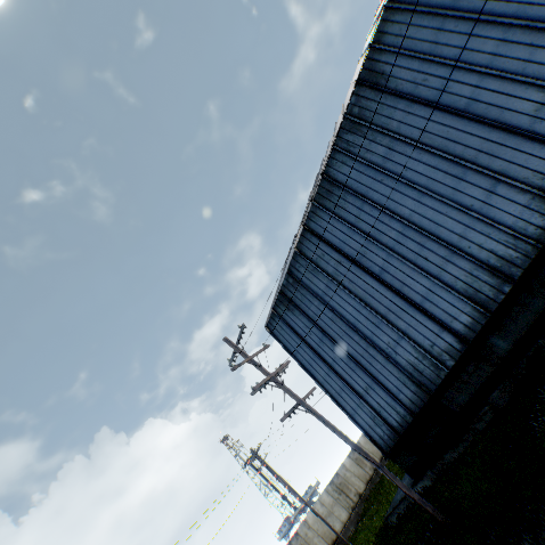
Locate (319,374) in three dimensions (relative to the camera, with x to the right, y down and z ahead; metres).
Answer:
(2.65, 5.63, 20.16)

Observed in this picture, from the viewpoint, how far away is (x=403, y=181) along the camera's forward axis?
50.2ft

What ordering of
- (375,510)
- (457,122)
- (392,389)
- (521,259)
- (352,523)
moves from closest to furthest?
(521,259), (457,122), (392,389), (375,510), (352,523)

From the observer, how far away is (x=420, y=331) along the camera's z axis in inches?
612

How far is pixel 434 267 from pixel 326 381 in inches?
343

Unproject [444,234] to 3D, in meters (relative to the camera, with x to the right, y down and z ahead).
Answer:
(6.71, -1.48, 14.32)

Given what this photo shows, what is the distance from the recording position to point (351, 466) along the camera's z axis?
36493 millimetres

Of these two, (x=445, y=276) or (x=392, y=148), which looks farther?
(x=392, y=148)

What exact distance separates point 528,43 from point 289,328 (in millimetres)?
16114

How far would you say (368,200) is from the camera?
650 inches

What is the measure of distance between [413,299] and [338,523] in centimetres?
2576

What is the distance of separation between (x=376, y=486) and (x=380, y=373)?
73.5ft

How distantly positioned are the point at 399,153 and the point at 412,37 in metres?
4.33

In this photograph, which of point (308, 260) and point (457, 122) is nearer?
point (457, 122)

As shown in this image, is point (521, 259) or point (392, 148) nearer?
point (521, 259)

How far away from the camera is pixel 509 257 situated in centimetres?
1279

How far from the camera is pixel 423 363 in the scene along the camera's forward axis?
614 inches

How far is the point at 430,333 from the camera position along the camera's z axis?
49.9 ft

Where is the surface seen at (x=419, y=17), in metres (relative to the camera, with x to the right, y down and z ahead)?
(5.63, -9.73, 14.02)

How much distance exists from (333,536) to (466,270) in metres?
27.5

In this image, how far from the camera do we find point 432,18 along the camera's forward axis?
44.9 feet

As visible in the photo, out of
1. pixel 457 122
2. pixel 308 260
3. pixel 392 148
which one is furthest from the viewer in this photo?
pixel 308 260

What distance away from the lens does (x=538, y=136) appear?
38.7ft
